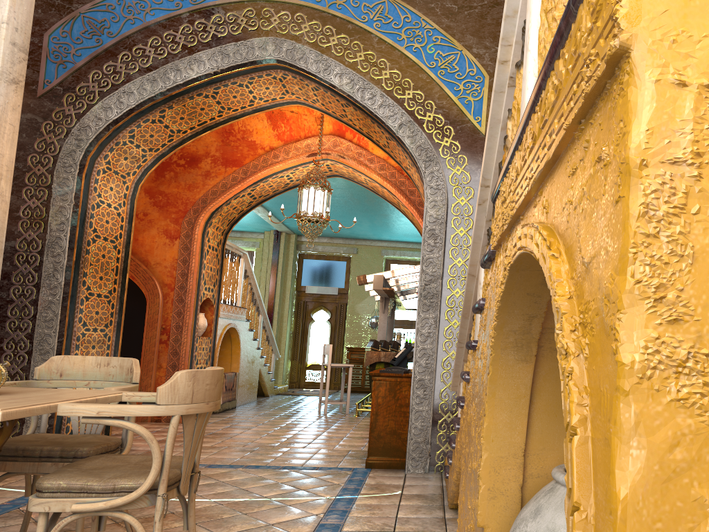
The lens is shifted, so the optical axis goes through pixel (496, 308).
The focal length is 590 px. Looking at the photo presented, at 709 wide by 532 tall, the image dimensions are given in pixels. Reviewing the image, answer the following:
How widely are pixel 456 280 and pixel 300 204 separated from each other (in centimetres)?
333

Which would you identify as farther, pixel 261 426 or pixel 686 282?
pixel 261 426

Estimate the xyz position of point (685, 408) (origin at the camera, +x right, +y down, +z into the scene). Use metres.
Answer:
(0.24, 0.13, 0.75)

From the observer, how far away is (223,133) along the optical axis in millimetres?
9398

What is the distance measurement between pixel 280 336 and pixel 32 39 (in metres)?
11.0

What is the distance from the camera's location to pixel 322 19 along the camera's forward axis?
259 inches

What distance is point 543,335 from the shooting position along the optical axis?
81.9 inches

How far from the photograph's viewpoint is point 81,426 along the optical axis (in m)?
3.90

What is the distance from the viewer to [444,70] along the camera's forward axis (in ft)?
22.0

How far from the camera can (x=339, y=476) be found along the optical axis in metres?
5.96

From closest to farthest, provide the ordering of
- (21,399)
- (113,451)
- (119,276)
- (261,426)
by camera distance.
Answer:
(21,399)
(113,451)
(119,276)
(261,426)

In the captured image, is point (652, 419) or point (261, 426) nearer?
point (652, 419)

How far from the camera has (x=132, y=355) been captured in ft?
32.5

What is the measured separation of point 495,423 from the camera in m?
2.17

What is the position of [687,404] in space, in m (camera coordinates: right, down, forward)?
(0.25, 0.12, 0.76)

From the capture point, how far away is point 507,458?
7.16ft

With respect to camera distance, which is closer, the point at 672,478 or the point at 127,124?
the point at 672,478

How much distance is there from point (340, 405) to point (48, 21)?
7.63 metres

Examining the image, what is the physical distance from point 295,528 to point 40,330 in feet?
12.7

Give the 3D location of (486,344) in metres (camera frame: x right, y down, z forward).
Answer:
(-0.04, 0.16, 2.54)

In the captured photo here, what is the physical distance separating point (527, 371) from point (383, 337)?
10.2 metres

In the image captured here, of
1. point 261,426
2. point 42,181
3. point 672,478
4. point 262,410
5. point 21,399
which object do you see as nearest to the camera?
point 672,478

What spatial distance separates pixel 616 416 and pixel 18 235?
7.44 m
